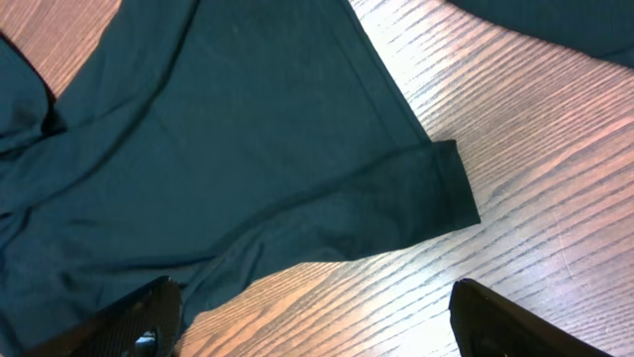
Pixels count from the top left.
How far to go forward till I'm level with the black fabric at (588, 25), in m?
Around 0.149 m to go.
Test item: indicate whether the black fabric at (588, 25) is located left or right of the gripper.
Going by the photo, right.
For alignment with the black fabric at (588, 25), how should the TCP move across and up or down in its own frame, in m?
Go 0.170 m to the right and 0.075 m up.
